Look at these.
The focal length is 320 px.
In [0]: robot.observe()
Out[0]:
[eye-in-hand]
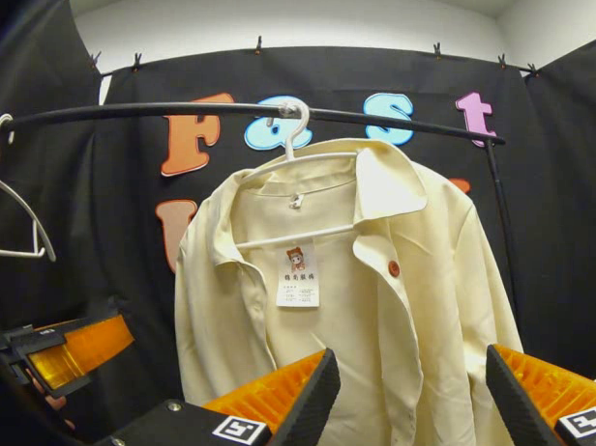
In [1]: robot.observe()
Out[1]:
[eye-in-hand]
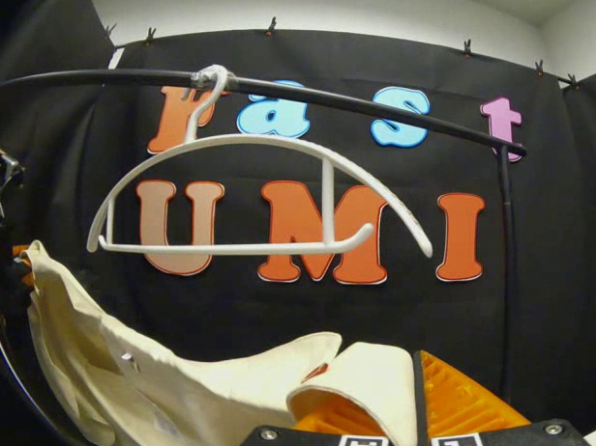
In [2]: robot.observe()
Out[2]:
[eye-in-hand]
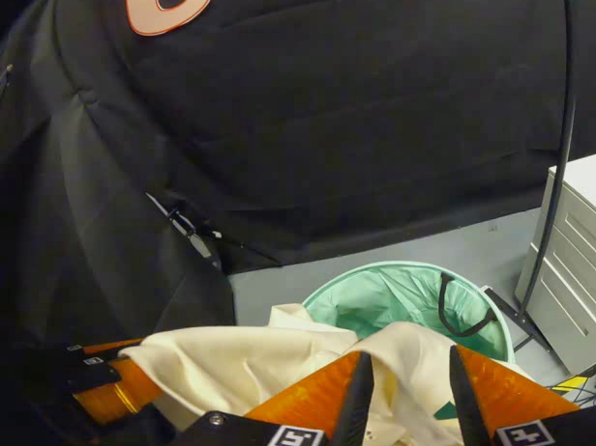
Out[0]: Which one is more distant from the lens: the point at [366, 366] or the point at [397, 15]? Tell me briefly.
The point at [397, 15], I'd say.
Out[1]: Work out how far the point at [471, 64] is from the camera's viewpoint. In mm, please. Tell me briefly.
Its depth is about 985 mm.
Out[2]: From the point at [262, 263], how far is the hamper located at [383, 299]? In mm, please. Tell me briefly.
Around 598 mm.
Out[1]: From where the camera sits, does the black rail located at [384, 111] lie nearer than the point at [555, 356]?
yes
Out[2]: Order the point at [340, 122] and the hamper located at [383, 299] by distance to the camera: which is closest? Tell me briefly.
The hamper located at [383, 299], it seems.
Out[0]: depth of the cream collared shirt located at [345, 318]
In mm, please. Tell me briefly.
It's roughly 356 mm from the lens.
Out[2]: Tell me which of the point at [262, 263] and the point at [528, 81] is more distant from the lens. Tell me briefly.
I think the point at [262, 263].
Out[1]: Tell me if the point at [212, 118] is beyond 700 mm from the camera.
yes
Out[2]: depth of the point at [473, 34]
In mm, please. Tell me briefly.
Approximately 553 mm.
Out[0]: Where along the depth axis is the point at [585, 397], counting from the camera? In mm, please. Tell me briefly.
55 mm.
